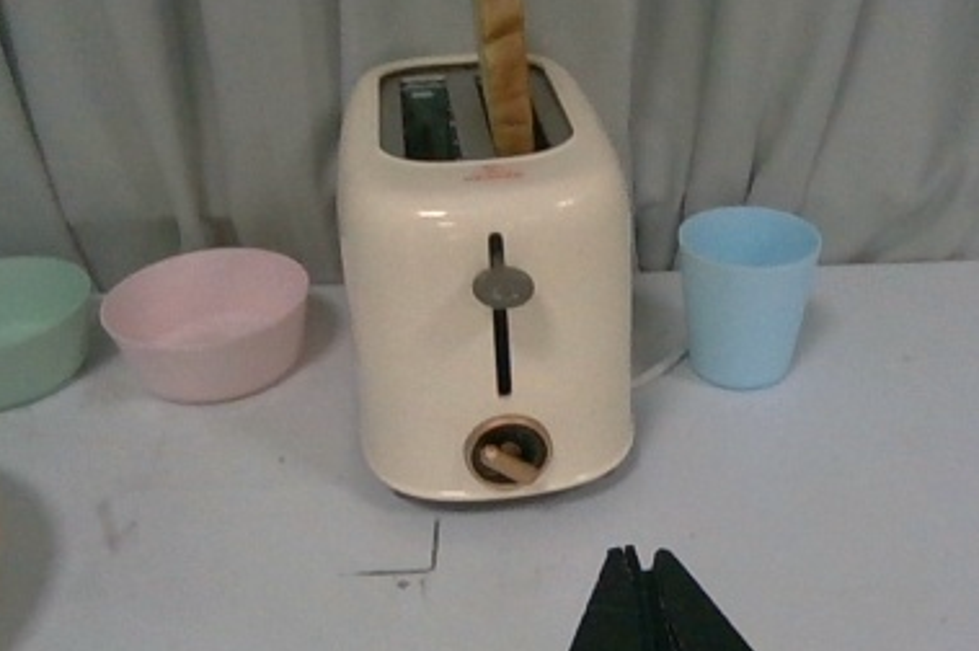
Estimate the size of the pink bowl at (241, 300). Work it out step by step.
True span ≈ 11.4 cm
Opposite edges: (104, 325), (303, 325)
Apparent span = 303 - 104 = 199 px
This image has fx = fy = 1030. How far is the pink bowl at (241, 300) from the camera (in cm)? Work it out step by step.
Distance from the camera = focal length × true span / apparent span = 1030 × 11.4 / 199 = 59.0 cm
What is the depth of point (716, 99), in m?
0.61
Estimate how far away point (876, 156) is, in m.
0.64
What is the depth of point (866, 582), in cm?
45.4
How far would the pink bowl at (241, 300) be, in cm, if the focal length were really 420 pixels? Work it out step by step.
Distance from the camera = focal length × true span / apparent span = 420 × 11.4 / 199 = 24.1 cm
